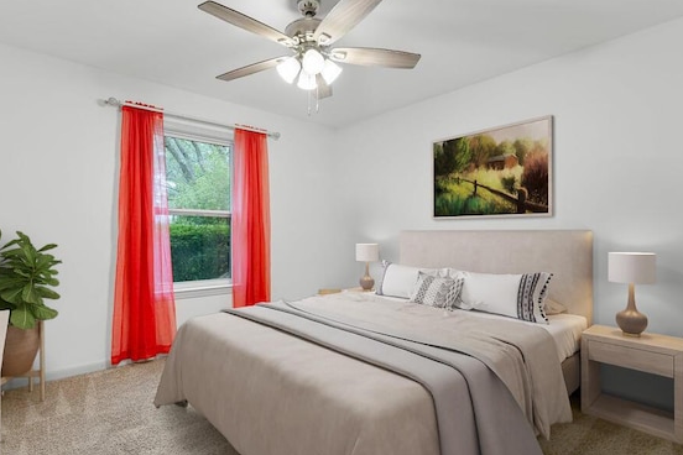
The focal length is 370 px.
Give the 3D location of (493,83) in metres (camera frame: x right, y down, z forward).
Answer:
(1.42, -1.36, 3.58)

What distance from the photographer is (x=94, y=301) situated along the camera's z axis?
10.5 ft

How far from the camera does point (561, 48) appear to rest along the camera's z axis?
120 inches

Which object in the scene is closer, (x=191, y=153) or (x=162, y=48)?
(x=162, y=48)

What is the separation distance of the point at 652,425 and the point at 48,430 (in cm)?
378

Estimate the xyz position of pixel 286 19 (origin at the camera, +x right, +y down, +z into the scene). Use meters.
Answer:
(-0.38, -1.41, 2.51)

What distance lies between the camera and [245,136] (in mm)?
4192

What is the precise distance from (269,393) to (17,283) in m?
2.21

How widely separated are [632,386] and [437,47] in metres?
2.91

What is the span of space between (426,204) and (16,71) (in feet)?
12.7

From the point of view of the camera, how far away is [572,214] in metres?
3.12

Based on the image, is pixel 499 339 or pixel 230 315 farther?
pixel 230 315

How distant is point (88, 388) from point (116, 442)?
946 mm

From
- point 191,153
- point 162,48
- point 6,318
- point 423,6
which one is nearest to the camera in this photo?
point 6,318

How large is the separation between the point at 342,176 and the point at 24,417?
399 cm

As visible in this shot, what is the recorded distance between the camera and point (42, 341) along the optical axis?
2.69 meters

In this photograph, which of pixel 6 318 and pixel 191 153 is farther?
pixel 191 153

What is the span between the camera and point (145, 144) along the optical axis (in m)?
3.43

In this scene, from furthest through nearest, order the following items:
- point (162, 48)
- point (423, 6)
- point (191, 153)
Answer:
1. point (191, 153)
2. point (162, 48)
3. point (423, 6)

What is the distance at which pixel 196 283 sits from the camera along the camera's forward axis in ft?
13.2

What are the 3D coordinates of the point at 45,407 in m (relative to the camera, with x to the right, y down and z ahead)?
(-2.11, 1.28, 2.54)

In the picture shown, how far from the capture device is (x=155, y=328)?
11.4 ft

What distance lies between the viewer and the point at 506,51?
307 centimetres
